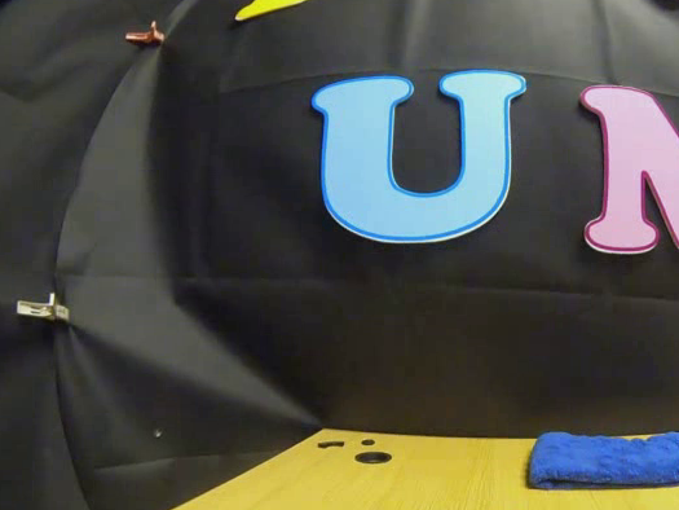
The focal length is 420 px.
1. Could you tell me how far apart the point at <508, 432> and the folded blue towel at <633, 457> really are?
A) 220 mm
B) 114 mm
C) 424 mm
A)
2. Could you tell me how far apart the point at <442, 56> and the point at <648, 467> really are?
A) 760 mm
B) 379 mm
A)
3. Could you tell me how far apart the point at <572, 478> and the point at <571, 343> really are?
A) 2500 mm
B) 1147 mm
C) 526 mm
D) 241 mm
D)
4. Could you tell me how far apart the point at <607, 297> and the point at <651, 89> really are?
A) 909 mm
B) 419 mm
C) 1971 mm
B)
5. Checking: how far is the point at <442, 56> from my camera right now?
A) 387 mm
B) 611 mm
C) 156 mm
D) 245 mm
B)
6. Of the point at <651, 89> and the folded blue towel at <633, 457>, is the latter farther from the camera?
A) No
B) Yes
A)
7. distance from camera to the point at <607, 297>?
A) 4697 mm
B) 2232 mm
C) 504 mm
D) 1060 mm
C)
